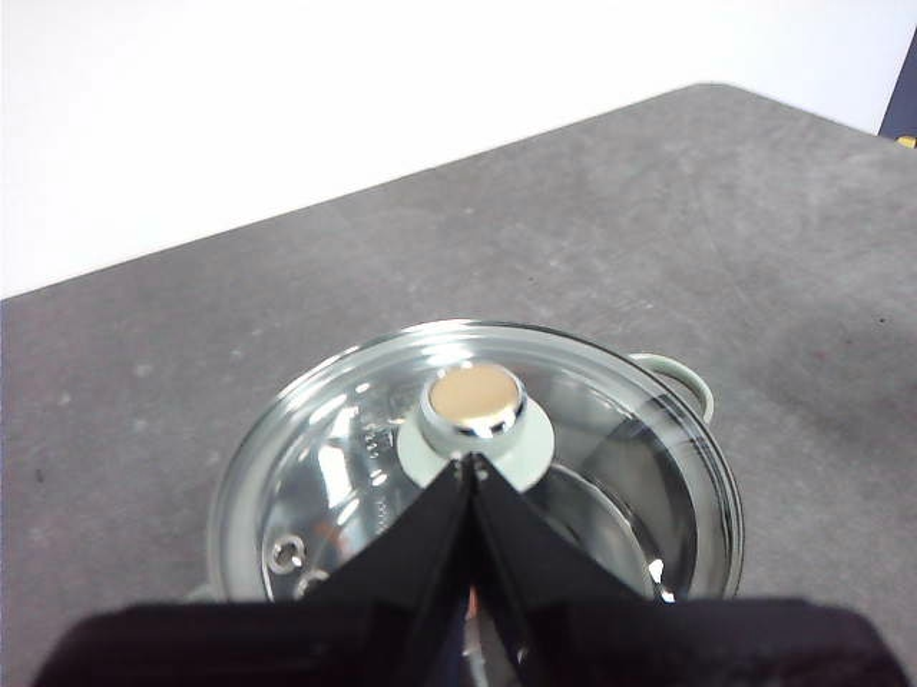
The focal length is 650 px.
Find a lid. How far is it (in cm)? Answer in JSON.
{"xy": [370, 415], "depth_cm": 35.9}
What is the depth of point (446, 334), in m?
0.401
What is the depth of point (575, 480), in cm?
38.6
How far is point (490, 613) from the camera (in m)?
0.103
